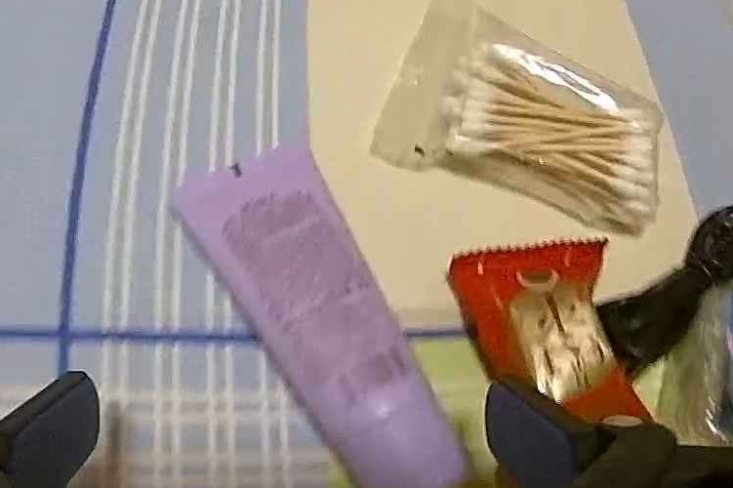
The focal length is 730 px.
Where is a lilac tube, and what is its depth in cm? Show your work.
Pixel: (262, 219)
Edges: (272, 358), (385, 300)
Apparent size = √((385 - 272)² + (358 - 300)²) = 127 px
Actual size ≈ 3.4 cm
Distance from the camera = focal length × actual size / apparent size = 730 × 3.4 / 127 = 19.5 cm
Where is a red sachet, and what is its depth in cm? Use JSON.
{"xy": [527, 303], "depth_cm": 19.9}
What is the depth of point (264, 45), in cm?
25.3
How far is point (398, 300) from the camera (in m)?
0.21
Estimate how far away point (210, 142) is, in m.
0.23
